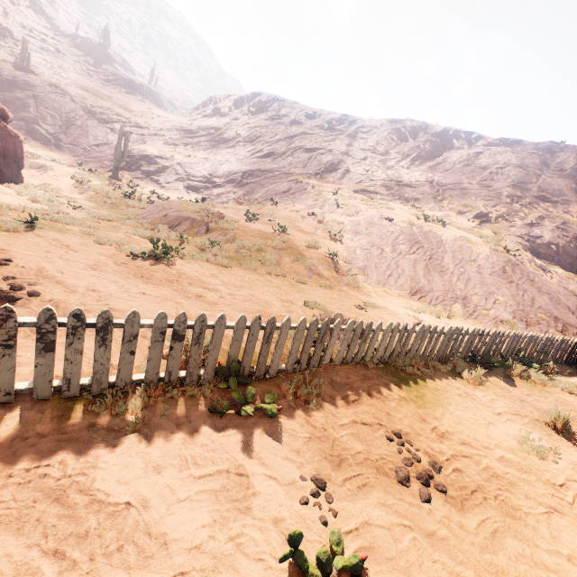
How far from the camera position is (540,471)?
150 inches

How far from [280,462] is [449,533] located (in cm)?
175

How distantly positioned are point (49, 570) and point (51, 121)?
49.3m

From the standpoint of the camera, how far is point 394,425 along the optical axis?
4.18m

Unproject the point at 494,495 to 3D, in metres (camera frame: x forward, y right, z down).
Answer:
(3.40, 2.43, 2.44)

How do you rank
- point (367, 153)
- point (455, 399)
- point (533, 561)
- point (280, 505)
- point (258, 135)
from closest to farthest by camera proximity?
point (280, 505), point (533, 561), point (455, 399), point (367, 153), point (258, 135)

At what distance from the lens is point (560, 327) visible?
40.5 ft

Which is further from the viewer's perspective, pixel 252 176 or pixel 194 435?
pixel 252 176

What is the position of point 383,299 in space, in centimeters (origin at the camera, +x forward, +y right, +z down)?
(1198, 395, 47)

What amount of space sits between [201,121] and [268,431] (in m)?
62.3

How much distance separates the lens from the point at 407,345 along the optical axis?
595cm

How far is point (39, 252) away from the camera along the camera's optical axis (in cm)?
611

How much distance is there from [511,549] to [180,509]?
3.21 m

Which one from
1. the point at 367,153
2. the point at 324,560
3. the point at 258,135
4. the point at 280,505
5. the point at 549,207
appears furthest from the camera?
the point at 258,135

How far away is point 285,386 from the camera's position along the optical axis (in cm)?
425

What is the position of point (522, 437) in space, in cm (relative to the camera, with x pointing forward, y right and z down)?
(434, 352, 224)

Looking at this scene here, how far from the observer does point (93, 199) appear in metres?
16.9

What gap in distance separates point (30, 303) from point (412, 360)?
22.6 ft

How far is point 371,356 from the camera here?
576 centimetres

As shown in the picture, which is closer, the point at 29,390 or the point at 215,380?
the point at 29,390

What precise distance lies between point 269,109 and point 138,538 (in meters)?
61.5

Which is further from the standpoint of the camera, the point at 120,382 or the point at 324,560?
the point at 120,382

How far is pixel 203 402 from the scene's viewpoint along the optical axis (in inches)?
141
